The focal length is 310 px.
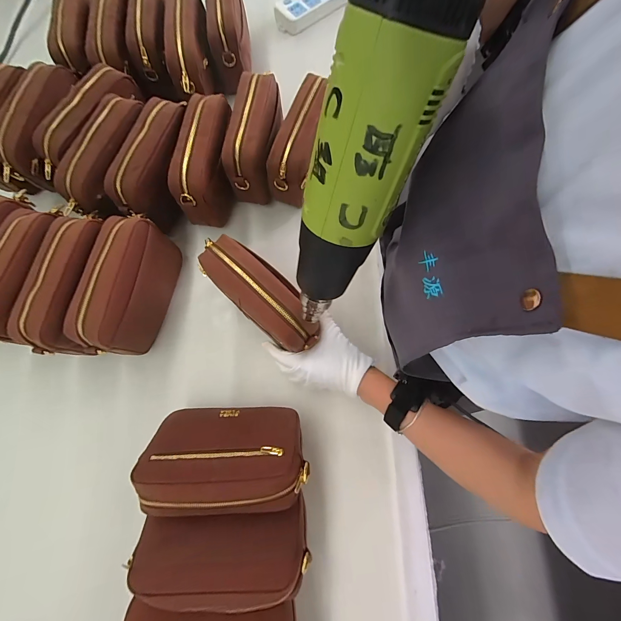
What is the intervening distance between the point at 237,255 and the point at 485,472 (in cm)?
37.1

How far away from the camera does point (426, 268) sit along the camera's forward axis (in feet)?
0.777

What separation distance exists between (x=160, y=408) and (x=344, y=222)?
0.425 meters

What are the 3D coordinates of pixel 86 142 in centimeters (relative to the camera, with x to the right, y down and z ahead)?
(-32.8, -24.6, 44.7)

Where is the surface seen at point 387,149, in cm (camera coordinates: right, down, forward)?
(4.8, -10.0, 19.0)

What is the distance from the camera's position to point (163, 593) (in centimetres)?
32.0

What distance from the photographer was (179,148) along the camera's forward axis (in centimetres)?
44.6

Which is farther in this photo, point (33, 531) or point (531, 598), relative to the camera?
point (531, 598)

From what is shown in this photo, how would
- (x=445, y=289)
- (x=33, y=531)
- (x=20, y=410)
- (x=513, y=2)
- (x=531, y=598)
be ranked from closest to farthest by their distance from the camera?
(x=445, y=289) → (x=513, y=2) → (x=33, y=531) → (x=20, y=410) → (x=531, y=598)

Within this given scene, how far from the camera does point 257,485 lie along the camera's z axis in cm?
33.2

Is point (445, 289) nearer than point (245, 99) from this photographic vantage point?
Yes

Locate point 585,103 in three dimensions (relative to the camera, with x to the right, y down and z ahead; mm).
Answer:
(144, -109, 161)

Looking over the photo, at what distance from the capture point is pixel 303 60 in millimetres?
725

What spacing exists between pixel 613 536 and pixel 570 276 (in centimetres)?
14.5

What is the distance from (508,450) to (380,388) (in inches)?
5.71

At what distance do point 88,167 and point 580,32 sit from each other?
55.7 centimetres

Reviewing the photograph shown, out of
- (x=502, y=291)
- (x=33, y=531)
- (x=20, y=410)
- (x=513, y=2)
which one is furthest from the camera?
(x=20, y=410)

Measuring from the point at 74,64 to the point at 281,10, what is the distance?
41.6 cm

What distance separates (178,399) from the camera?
0.479 m

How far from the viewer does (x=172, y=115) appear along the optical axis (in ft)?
1.534

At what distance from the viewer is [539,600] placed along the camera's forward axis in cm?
174.8

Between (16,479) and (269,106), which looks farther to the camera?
(16,479)

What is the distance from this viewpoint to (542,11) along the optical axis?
0.199 metres
